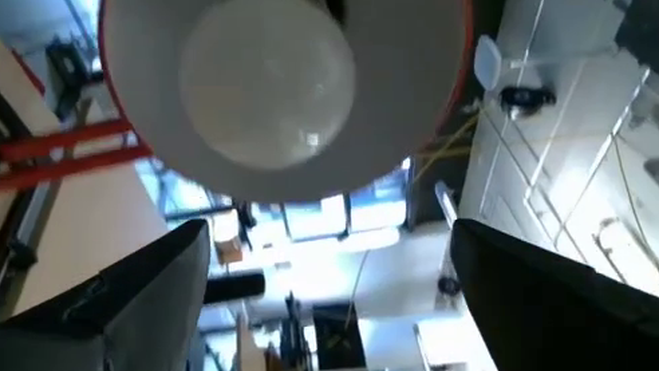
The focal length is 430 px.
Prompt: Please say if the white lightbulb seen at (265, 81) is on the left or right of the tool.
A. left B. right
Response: A

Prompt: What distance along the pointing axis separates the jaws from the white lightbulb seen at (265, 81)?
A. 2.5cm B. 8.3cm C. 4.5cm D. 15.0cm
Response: A

